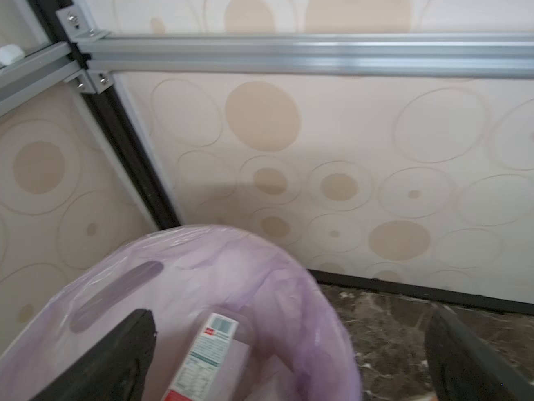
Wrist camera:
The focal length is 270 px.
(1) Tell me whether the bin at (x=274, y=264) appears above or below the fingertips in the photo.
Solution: Above.
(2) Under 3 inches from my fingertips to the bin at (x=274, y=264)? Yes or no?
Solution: No.
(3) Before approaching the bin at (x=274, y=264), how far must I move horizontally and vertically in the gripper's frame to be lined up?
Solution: Left: 0.4 inches; down: 3.9 inches.
